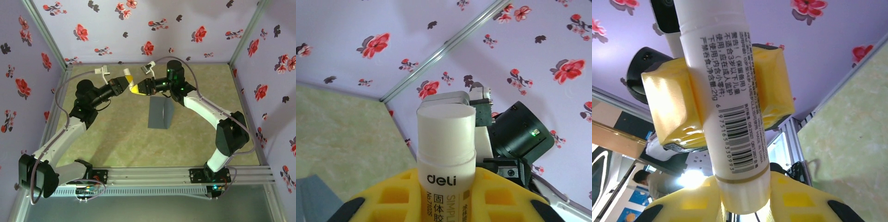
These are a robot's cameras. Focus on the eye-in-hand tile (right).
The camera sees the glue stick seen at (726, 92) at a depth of 6 cm.
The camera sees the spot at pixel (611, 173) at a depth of 352 cm.
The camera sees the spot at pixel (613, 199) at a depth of 287 cm.
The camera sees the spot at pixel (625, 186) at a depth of 321 cm.
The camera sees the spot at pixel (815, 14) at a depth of 53 cm.
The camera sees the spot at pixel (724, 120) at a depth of 6 cm.
